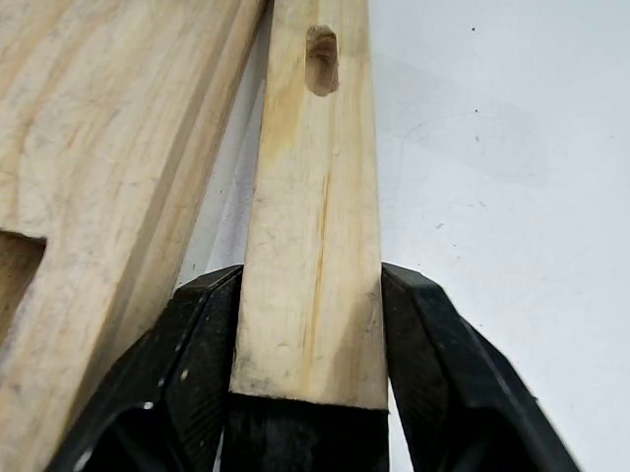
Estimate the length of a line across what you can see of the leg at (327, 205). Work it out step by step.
Real size ≈ 3.9 cm
Endpoints: (253, 205), (378, 205)
Size in pixels = 378 - 253 = 125 px
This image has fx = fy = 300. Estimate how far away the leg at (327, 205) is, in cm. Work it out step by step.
Distance from the camera = focal length · real size / size in pixels = 300 · 3.9 / 125 = 9.4 cm
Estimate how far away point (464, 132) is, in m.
0.135
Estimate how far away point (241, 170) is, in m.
0.121
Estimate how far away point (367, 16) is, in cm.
12.0
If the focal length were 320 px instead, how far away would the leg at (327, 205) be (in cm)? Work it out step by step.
Distance from the camera = focal length · real size / size in pixels = 320 · 3.9 / 125 = 10.0 cm
